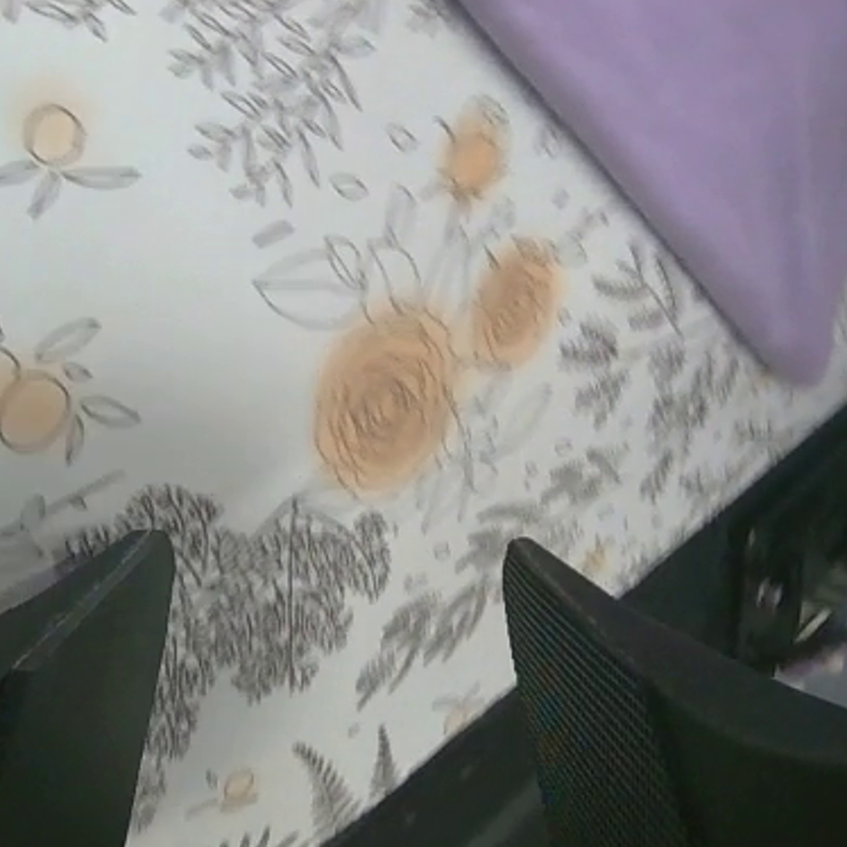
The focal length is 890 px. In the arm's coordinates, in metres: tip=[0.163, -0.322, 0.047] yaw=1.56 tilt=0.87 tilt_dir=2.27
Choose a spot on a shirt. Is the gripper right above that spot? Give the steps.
Shirt: pixel (719, 103)
Going straight down, the gripper lands at: (226, 503)
Error right in the picture ≈ 0.156 m
Error up in the picture ≈ 0.075 m
Picture right, in the arm's axes = (cos(yaw), sin(yaw)) = (cos(1.56), sin(1.56)) = (0.011, 1.000)
Picture up, in the arm's axes = (-sin(yaw), cos(yaw)) = (-1.000, 0.011)
Move = error right · picture right + error up · picture up = 0.156 · (0.011, 1.000) + 0.075 · (-1.000, 0.011) = (-0.073, 0.157) m
New position = tip + move = (0.163, -0.322) + (-0.073, 0.157) = (0.090, -0.165) m
Distance to move = √((-0.073)² + 0.157²) = 0.173 m
Lined up (within 0.02 m)? 0.173 ≥ 0.02, so no
